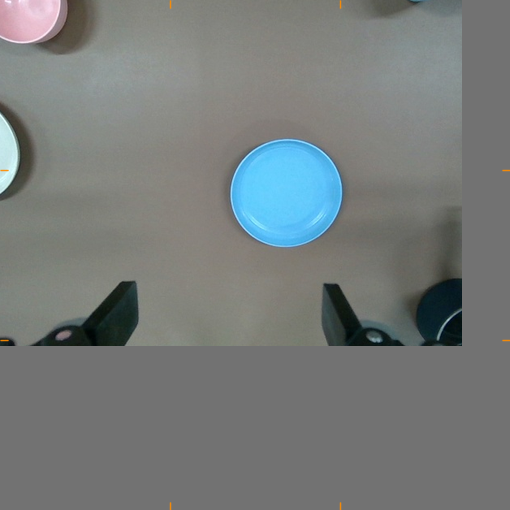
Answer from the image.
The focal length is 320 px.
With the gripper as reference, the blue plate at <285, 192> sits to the right.
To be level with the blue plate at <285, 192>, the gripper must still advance 41.7 centimetres.
